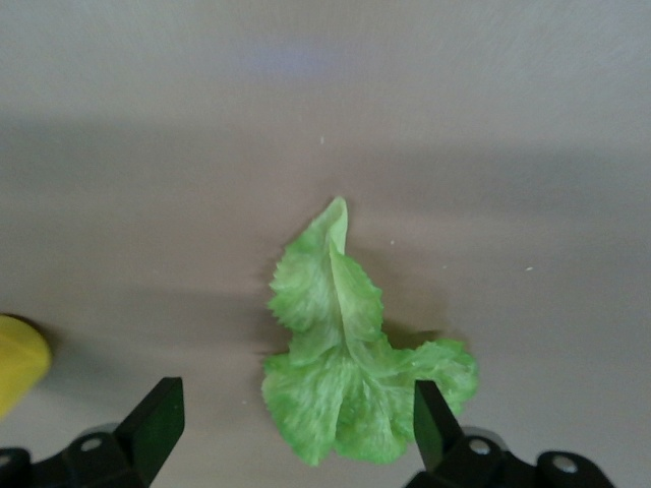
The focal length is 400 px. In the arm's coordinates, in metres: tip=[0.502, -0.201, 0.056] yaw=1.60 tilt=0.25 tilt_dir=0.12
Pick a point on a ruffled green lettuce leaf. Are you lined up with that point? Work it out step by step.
Ruffled green lettuce leaf: at (338, 393)
Where the gripper would land: (304, 327)
Offset right in the image ≈ 0.018 m
Offset up in the image ≈ -0.043 m
Image right, in the arm's axes = (cos(yaw), sin(yaw)) = (cos(1.60), sin(1.60)) = (-0.029, 1.000)
Image up, in the arm's axes = (-sin(yaw), cos(yaw)) = (-1.000, -0.029)
Move = offset right × image right + offset up × image up = 0.018 × (-0.029, 1.000) + (-0.043) × (-1.000, -0.029) = (0.042, 0.019) m
Target = tip + move = (0.502, -0.201) + (0.042, 0.019) = (0.544, -0.182) m
Length of the move = √(0.042² + 0.019²) = 0.046 m
Lined up (within 0.02 m)? 0.046 ≥ 0.02, so no
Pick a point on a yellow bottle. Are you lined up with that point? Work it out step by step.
Yellow bottle: at (25, 358)
Where the gripper would land: (304, 327)
Offset right in the image ≈ -0.146 m
Offset up in the image ≈ -0.013 m
Image right, in the arm's axes = (cos(yaw), sin(yaw)) = (cos(1.60), sin(1.60)) = (-0.029, 1.000)
Image up, in the arm's axes = (-sin(yaw), cos(yaw)) = (-1.000, -0.029)
Move = offset right × image right + offset up × image up = -0.146 × (-0.029, 1.000) + (-0.013) × (-1.000, -0.029) = (0.017, -0.146) m
Target = tip + move = (0.502, -0.201) + (0.017, -0.146) = (0.519, -0.347) m
Length of the move = √(0.017² + (-0.146)²) = 0.147 m
Lined up (within 0.02 m)? 0.147 ≥ 0.02, so no
